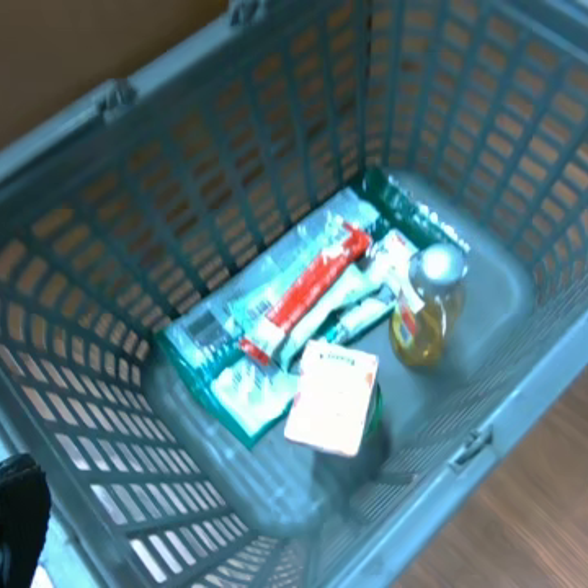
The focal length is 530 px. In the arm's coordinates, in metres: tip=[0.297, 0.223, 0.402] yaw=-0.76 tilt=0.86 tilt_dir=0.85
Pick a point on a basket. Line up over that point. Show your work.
Basket: pixel (569, 129)
Going straight down, the gripper lands at: (344, 513)
Gap right in the picture ≈ 0.167 m
Gap up in the picture ≈ 0.255 m
Picture right, in the arm's axes = (cos(yaw), sin(yaw)) = (cos(-0.76), sin(-0.76)) = (0.725, -0.689)
Picture up, in the arm's axes = (-sin(yaw), cos(yaw)) = (0.689, 0.725)
Move = gap right · picture right + gap up · picture up = 0.167 · (0.725, -0.689) + 0.255 · (0.689, 0.725) = (0.297, 0.070) m
New position = tip + move = (0.297, 0.223) + (0.297, 0.070) = (0.594, 0.293) m
Distance to move = √(0.297² + 0.070²) = 0.305 m
Already lined up (within 0.02 m)? 0.305 ≥ 0.02, so no
